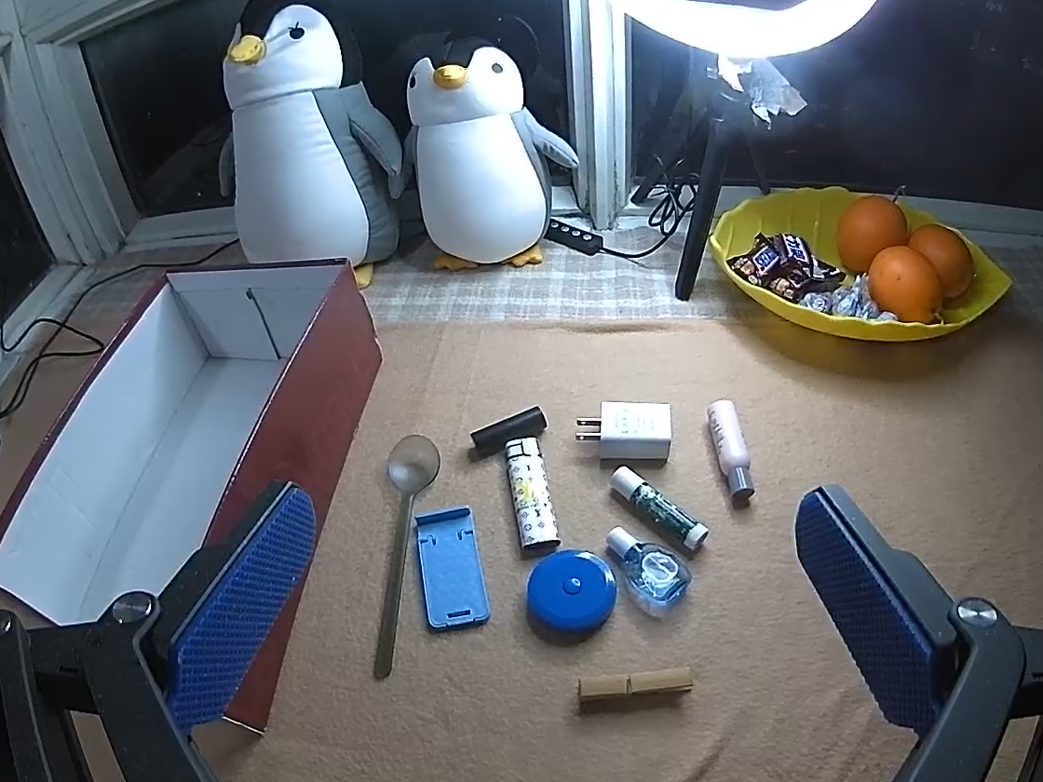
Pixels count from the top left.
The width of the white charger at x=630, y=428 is 4 cm.
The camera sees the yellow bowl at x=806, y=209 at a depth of 54 cm.
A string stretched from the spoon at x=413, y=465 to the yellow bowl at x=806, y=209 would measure 45 cm.
